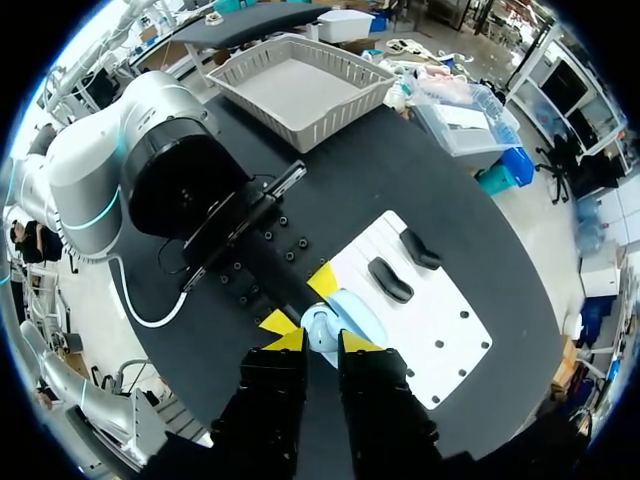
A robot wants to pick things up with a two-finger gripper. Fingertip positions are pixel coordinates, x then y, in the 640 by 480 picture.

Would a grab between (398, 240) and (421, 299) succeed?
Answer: No

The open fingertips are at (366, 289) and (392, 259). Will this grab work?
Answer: Yes

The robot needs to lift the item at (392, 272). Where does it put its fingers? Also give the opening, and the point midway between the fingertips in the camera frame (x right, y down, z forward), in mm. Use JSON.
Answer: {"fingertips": [[372, 294], [398, 268]], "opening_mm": 49, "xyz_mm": [82, 40, 270]}

